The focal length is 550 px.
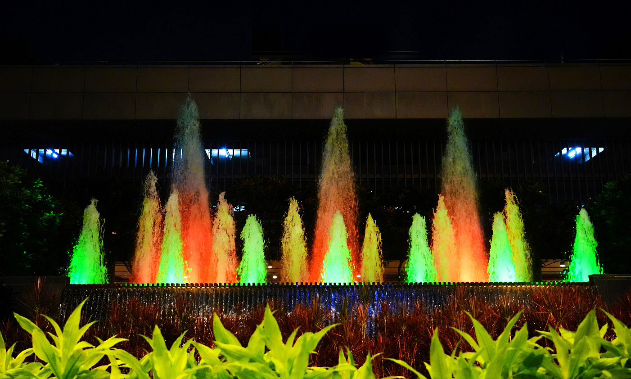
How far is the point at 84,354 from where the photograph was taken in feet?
7.35

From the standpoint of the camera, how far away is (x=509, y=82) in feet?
96.1

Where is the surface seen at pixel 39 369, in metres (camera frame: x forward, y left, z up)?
(2.39, 1.19, -0.78)

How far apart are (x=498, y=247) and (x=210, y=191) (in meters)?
12.6

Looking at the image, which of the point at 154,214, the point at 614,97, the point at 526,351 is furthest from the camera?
the point at 614,97

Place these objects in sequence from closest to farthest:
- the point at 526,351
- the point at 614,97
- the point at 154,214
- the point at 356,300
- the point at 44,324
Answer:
the point at 526,351
the point at 44,324
the point at 356,300
the point at 154,214
the point at 614,97

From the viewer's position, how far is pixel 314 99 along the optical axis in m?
29.3

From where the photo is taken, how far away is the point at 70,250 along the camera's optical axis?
65.6 ft

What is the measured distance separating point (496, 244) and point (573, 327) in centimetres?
1583

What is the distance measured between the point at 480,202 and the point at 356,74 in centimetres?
1016

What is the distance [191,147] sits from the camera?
30953 mm

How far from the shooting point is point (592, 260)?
2083cm

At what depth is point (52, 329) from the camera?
6.25m

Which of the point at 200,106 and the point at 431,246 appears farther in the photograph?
the point at 200,106

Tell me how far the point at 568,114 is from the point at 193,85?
64.7ft

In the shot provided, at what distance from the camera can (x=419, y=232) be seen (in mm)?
22938

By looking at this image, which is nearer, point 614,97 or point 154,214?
point 154,214

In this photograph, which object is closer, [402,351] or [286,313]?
[402,351]

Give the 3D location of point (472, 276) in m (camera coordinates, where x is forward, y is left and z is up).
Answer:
(19.08, -5.41, -3.01)

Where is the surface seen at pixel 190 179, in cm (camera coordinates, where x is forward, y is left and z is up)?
(2906, 659, 51)

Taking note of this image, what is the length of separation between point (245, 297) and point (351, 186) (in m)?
15.2

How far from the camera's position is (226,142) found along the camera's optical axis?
30844 millimetres

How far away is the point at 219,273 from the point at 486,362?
61.1 feet
